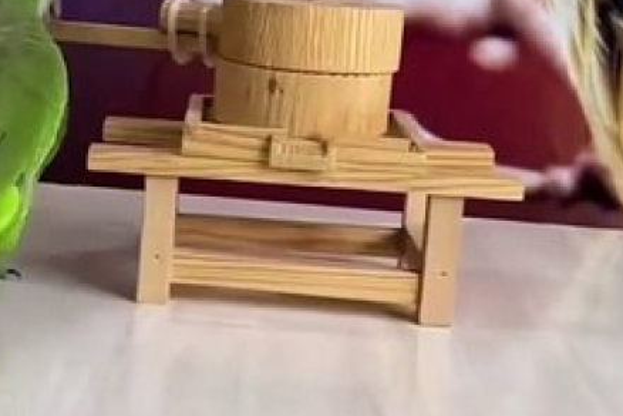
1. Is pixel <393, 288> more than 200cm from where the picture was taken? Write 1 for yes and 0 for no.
0
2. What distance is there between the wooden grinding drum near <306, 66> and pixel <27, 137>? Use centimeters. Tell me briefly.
Approximately 18.6cm.
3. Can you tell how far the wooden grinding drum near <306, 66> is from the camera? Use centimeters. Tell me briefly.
Roughly 115.8cm.
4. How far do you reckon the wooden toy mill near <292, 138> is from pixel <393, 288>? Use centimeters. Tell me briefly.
Looks like 9.8cm.
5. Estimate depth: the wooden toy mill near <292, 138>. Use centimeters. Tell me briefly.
Roughly 115.5cm.
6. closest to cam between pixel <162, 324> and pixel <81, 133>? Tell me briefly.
Pretty sure it's pixel <162, 324>.
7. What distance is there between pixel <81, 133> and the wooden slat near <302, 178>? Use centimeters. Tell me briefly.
Somewhere around 38.3cm.
